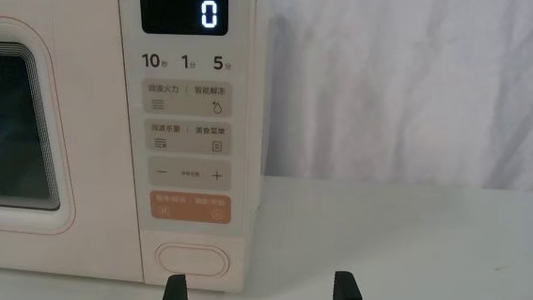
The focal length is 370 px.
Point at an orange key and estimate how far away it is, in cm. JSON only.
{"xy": [192, 208], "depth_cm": 26.8}
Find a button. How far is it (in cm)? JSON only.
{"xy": [192, 260], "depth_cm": 28.6}
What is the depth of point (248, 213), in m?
0.272
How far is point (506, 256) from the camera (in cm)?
37.1
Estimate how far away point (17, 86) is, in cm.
25.4
